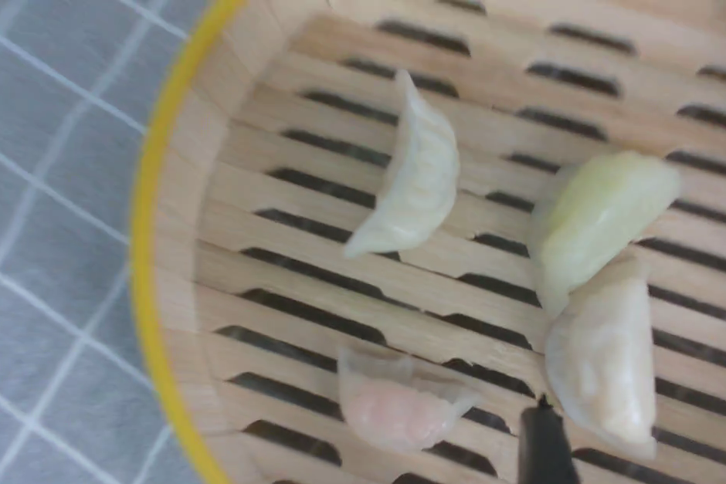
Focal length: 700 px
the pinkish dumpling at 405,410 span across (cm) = 3.7
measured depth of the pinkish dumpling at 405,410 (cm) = 20.5
